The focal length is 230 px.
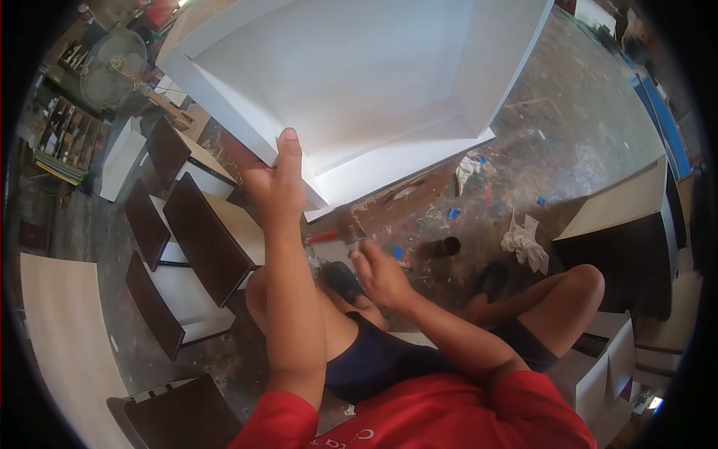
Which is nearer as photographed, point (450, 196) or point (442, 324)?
point (442, 324)

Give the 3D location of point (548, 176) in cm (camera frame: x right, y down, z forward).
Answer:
(92.8, -20.5, 81.5)

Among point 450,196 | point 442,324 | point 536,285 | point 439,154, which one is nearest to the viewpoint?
point 442,324

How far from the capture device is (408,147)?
0.413m

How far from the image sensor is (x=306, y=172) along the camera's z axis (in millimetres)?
417

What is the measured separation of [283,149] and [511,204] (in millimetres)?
941

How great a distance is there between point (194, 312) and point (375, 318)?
27.80 inches

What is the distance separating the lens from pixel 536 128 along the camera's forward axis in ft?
2.880

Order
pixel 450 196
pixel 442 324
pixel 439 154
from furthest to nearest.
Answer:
pixel 450 196 > pixel 439 154 > pixel 442 324

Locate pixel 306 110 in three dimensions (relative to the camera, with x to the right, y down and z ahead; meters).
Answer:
(-0.100, -0.211, 0.410)

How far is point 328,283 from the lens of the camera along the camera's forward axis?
2.890 feet

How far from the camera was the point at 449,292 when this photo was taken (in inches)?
29.89

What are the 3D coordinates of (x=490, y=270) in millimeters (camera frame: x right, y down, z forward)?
(510, 196, 755)

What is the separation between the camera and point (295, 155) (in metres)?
0.213

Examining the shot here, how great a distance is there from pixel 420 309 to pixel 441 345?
0.083 meters

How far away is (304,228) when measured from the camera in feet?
2.908

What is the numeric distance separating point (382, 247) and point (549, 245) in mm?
772

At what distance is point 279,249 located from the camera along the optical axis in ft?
0.872

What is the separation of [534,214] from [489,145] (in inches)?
14.40

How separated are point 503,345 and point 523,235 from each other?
2.116 feet

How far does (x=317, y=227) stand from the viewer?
2.896 feet
